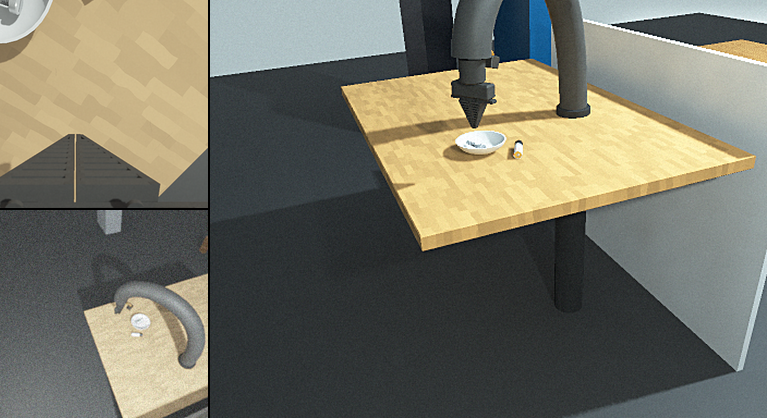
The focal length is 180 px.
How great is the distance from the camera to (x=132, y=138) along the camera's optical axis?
23.5cm

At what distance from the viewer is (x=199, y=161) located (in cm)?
107.9

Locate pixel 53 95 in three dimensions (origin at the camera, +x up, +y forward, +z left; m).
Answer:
(0.010, 0.204, 0.059)

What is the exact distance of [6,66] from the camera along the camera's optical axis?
186 millimetres

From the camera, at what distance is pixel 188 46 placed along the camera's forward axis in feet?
0.685

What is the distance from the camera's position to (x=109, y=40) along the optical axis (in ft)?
0.638

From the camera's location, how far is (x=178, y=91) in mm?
224

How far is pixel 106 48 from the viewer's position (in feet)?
0.644

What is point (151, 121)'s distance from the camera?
0.758 feet

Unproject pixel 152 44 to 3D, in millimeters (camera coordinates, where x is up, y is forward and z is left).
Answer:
(65, 202, -51)

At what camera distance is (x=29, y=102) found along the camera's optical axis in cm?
20.2

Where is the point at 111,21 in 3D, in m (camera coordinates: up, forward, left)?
(0.086, 0.189, -0.007)
